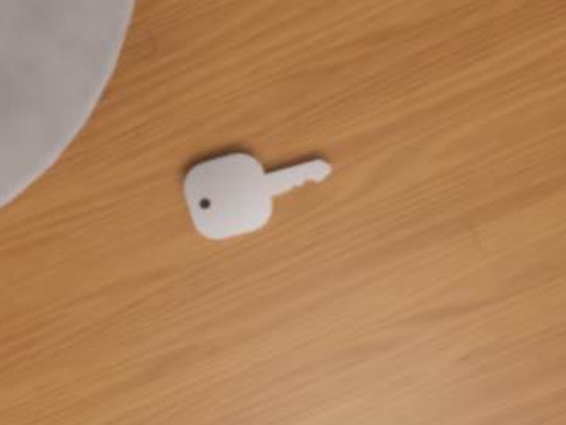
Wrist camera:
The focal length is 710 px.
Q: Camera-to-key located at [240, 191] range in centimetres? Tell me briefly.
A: About 23.3 cm from the camera.
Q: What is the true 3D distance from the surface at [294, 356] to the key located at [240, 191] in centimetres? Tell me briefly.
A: It's about 6.6 cm.
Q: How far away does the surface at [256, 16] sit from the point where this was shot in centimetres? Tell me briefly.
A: I'd estimate 22.1 cm.
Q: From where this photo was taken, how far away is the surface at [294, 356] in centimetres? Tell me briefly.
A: It's roughly 25.7 cm from the lens.
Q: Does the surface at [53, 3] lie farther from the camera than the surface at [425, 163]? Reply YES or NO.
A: NO
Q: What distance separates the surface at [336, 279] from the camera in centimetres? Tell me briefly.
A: Close to 25.0 cm.
